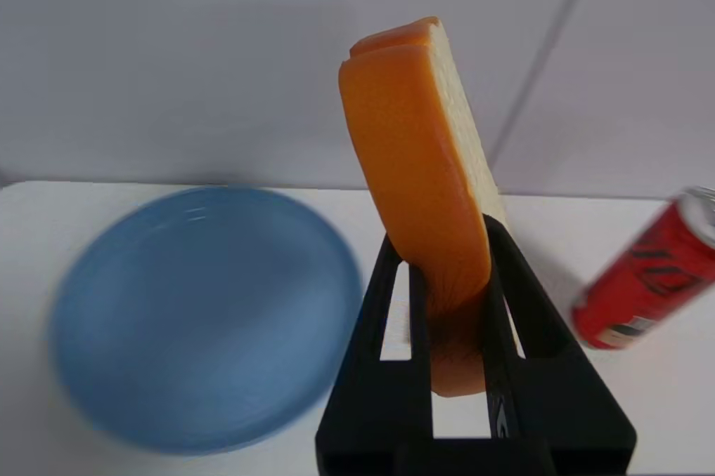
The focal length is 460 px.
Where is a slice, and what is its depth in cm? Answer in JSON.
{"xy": [422, 163], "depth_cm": 10.1}
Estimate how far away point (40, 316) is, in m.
0.308
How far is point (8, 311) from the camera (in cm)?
30.6
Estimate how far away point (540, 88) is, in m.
0.357
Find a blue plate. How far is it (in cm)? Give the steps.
Position in the image: (196, 311)
Endpoints: (155, 450), (247, 187)
Apparent size = sqrt((247 - 155)^2 + (450 - 187)^2) = 279 px
Physical size: about 20.2 cm
Depth = focal length * physical size / apparent size = 460 * 20.2 / 279 = 33.3 cm
